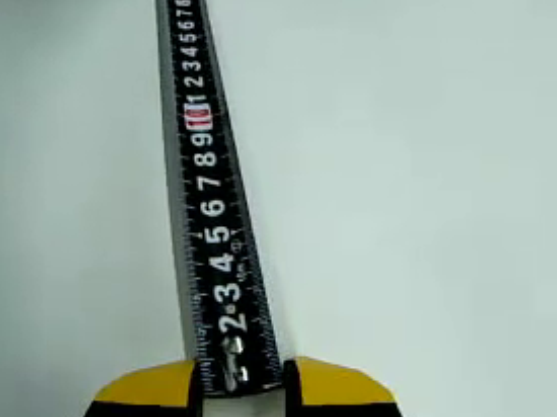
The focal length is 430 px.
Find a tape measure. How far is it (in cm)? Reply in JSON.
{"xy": [237, 363], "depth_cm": 11.2}
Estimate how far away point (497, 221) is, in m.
0.148
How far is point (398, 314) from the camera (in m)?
0.133
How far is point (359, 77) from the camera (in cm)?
18.8
